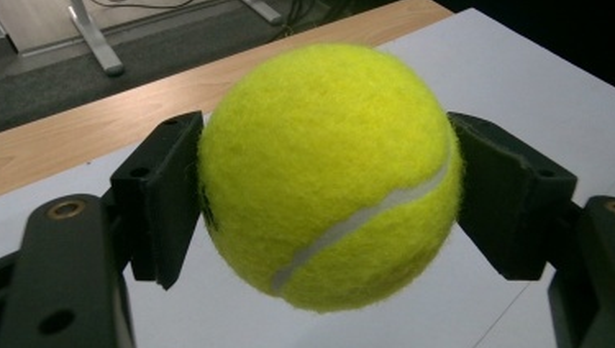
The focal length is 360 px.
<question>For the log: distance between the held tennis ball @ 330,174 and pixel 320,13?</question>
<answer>202.2 cm</answer>
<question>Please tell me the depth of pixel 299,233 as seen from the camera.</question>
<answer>6.0 cm</answer>
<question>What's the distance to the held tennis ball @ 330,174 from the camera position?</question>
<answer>5.7 cm</answer>
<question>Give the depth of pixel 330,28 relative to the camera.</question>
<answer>53.5 cm</answer>
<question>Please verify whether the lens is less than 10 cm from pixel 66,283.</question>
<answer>Yes</answer>
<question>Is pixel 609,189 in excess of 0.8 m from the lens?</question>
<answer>No</answer>
